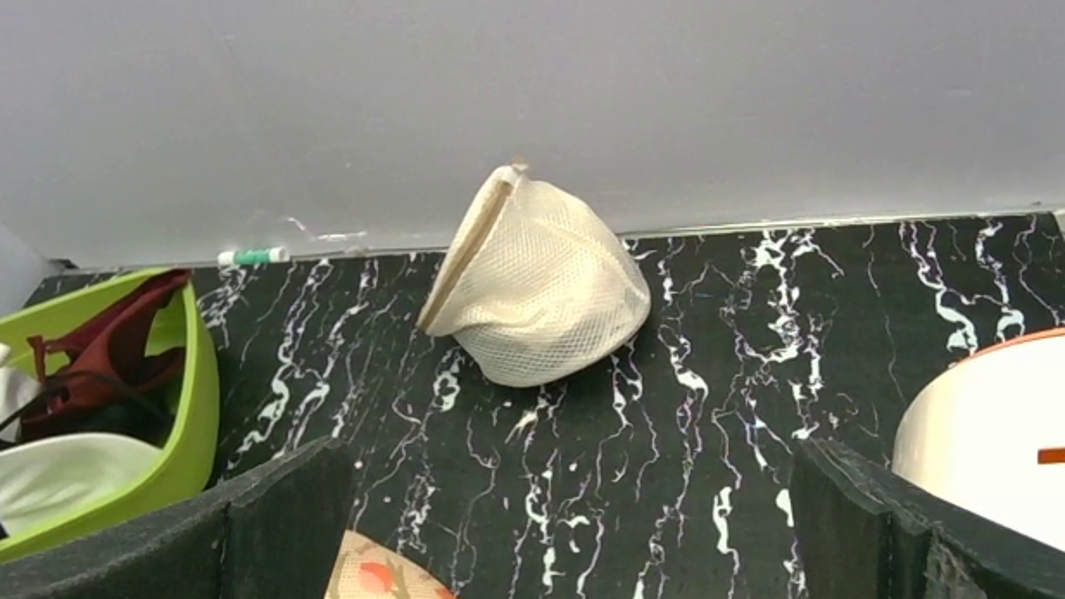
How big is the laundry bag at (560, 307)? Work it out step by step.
Actual span: about 15.4 cm
Opposite edges: (457, 233), (617, 348)
Span in the image = sqrt((617 - 457)^2 + (348 - 233)^2) = 197 px
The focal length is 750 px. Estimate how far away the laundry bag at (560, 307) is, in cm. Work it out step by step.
Distance = focal length * actual span / span in the image = 750 * 15.4 / 197 = 58.6 cm
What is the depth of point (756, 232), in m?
0.714
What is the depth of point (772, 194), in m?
0.711
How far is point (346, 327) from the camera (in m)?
0.740
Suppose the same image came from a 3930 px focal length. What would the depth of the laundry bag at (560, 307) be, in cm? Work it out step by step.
Distance = focal length * actual span / span in the image = 3930 * 15.4 / 197 = 307.2 cm
